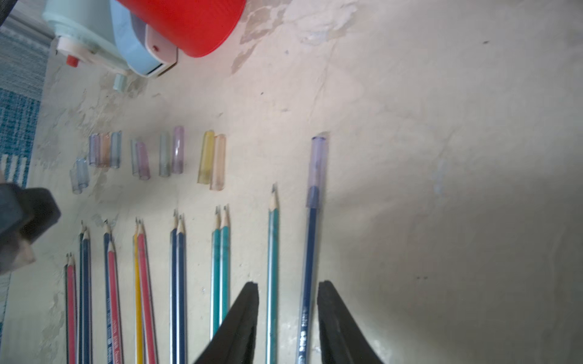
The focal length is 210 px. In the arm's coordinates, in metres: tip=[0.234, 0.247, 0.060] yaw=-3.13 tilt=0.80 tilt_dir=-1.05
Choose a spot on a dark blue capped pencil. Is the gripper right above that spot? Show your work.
Dark blue capped pencil: at (310, 252)
Going straight down, the gripper lands at: (322, 276)
Offset right in the image ≈ -0.007 m
Offset up in the image ≈ 0.014 m
Image right, in the arm's axes = (cos(yaw), sin(yaw)) = (cos(-3.13), sin(-3.13)) = (-1.000, -0.012)
Image up, in the arm's axes = (-sin(yaw), cos(yaw)) = (0.012, -1.000)
Move = offset right × image right + offset up × image up = -0.007 × (-1.000, -0.012) + 0.014 × (0.012, -1.000) = (0.007, -0.014) m
New position = tip + move = (0.234, 0.247) + (0.007, -0.014) = (0.241, 0.233) m
Distance to move = √(0.007² + (-0.014)²) = 0.016 m
Lined up (within 0.02 m)? 0.016 < 0.02, so yes
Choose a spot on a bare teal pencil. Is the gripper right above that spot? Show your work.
Bare teal pencil: at (273, 252)
Going straight down, the gripper lands at: (322, 276)
Offset right in the image ≈ -0.036 m
Offset up in the image ≈ 0.013 m
Image right, in the arm's axes = (cos(yaw), sin(yaw)) = (cos(-3.13), sin(-3.13)) = (-1.000, -0.012)
Image up, in the arm's axes = (-sin(yaw), cos(yaw)) = (0.012, -1.000)
Move = offset right × image right + offset up × image up = -0.036 × (-1.000, -0.012) + 0.013 × (0.012, -1.000) = (0.036, -0.013) m
New position = tip + move = (0.234, 0.247) + (0.036, -0.013) = (0.270, 0.234) m
Distance to move = √(0.036² + (-0.013)²) = 0.038 m
Lined up (within 0.02 m)? 0.038 ≥ 0.02, so no
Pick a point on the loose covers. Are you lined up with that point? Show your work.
Loose covers: at (219, 162)
Going straight down, the gripper lands at: (322, 276)
Offset right in the image ≈ -0.095 m
Offset up in the image ≈ 0.085 m
Image right, in the arm's axes = (cos(yaw), sin(yaw)) = (cos(-3.13), sin(-3.13)) = (-1.000, -0.012)
Image up, in the arm's axes = (-sin(yaw), cos(yaw)) = (0.012, -1.000)
Move = offset right × image right + offset up × image up = -0.095 × (-1.000, -0.012) + 0.085 × (0.012, -1.000) = (0.096, -0.084) m
New position = tip + move = (0.234, 0.247) + (0.096, -0.084) = (0.330, 0.163) m
Distance to move = √(0.096² + (-0.084)²) = 0.128 m
Lined up (within 0.02 m)? 0.128 ≥ 0.02, so no
